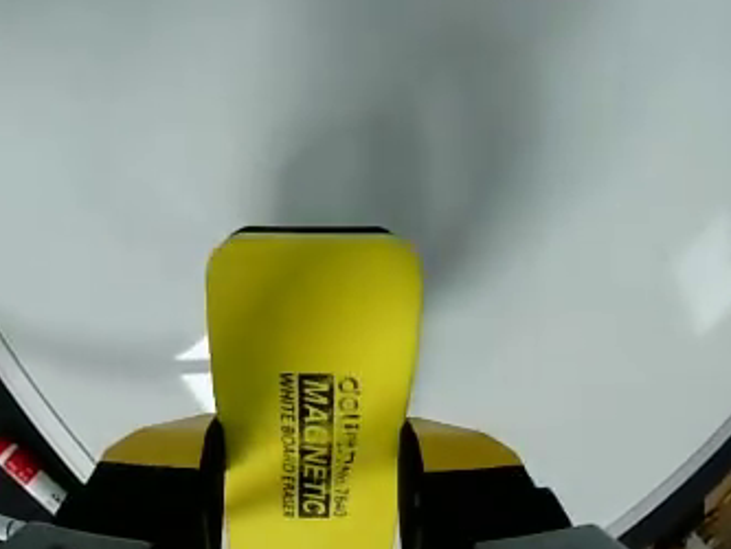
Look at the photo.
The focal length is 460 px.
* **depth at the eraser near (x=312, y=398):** 9.6 centimeters
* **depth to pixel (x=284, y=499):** 10.1 centimeters
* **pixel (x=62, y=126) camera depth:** 14.9 centimeters
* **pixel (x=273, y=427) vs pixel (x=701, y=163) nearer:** pixel (x=273, y=427)
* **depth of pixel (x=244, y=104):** 15.4 centimeters
